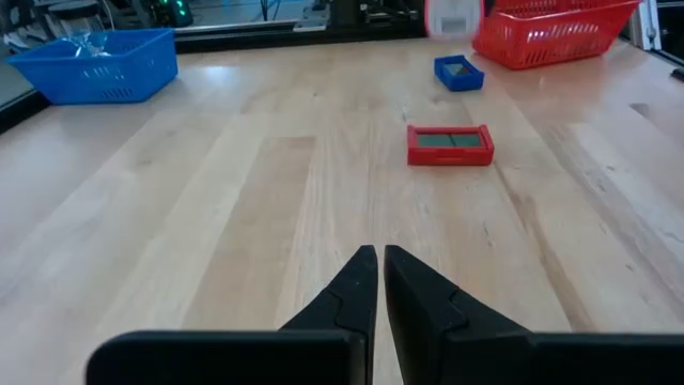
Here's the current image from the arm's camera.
Input: Looking at this photo, what's the depth of the small blue case at <459, 71>?
Output: 374 millimeters
Input: Looking at this photo, what's the depth of the flat red case at <449, 144>?
Output: 259 millimeters
Input: Looking at this photo, what's the depth of point <148, 128>?
Output: 350 millimeters
Input: Looking at this photo, what's the depth of point <639, 57>?
Output: 393 millimeters
